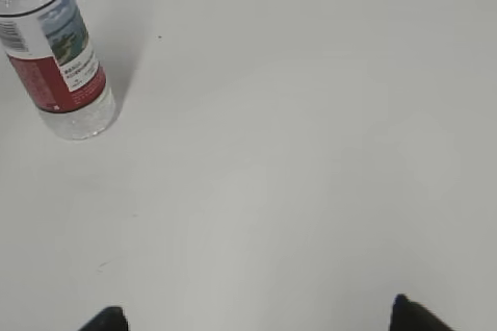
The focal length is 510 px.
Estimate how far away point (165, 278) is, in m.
0.38
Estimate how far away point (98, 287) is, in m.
0.38
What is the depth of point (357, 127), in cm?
45.2
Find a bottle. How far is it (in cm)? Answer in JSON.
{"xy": [43, 33], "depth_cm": 36.6}
